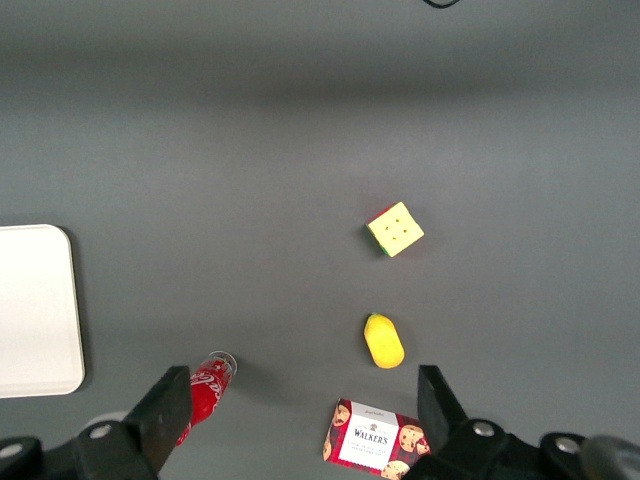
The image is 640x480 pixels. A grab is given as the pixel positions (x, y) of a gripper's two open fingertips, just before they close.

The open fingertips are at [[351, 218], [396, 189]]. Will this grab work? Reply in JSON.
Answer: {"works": false, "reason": "slips"}

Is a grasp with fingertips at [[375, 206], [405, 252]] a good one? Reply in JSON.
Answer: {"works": true}

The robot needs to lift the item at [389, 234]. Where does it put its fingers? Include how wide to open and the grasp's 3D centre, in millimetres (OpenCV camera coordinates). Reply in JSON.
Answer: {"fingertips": [[370, 244], [413, 213]], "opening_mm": 78, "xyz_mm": [98, -17, 563]}

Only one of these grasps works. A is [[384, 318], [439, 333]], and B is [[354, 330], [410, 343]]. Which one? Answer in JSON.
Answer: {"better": "B", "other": "finger_hits_object"}

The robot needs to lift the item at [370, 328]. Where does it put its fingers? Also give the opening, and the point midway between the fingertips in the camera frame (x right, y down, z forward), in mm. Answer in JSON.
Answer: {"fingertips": [[362, 346], [401, 330]], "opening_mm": 65, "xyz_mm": [86, 149, 584]}

